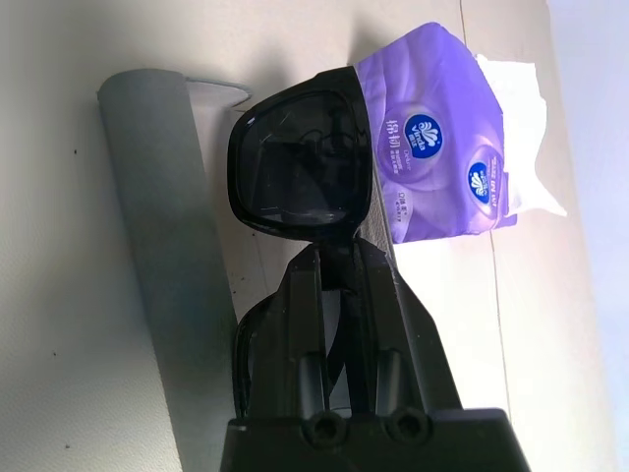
Prompt: Quick one: pixel (285, 361) or pixel (24, 165), which is farther out from the camera?
Response: pixel (24, 165)

Prompt: Distance, pixel (24, 165) to pixel (382, 72) (m)? Number only.
Response: 0.197

Prompt: Distance of pixel (382, 72) from the lens (m)? Number only.
Response: 0.238

Prompt: Judge whether pixel (412, 162) lies more than 0.099 m away from the camera. (Y/N)
Response: Y

Prompt: Camera distance of pixel (432, 154) (m)? Number only.
Response: 0.219

Prompt: From where this photo was taken, how far away is pixel (143, 372) (m)? Number only.
Response: 0.134

Prompt: How far away does pixel (16, 374) sit from the point where this was shot (m)? Number only.
Response: 0.109

